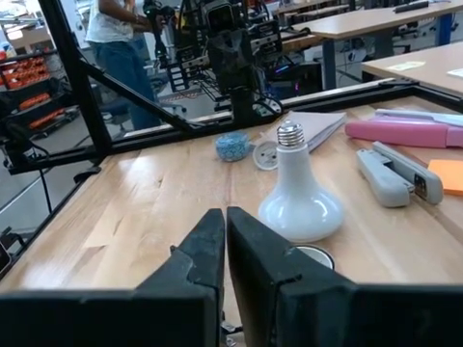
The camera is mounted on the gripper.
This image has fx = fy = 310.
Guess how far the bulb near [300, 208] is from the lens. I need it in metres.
0.323 metres
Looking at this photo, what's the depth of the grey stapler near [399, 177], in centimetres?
35.8 centimetres
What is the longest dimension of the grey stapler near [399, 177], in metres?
0.103 metres
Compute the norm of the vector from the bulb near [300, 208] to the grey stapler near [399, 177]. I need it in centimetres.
13.5 centimetres
